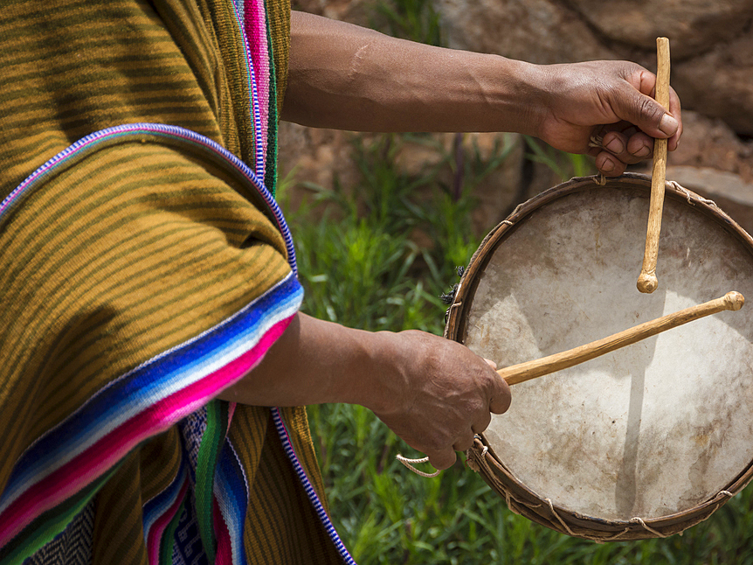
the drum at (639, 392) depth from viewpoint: 98.5 cm
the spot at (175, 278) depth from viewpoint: 69.7 cm
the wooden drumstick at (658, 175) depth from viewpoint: 94.2 cm
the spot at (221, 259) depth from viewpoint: 70.9 cm
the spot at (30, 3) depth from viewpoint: 69.8 cm
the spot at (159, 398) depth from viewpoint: 68.9 cm
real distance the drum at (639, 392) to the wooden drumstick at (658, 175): 18.8 cm
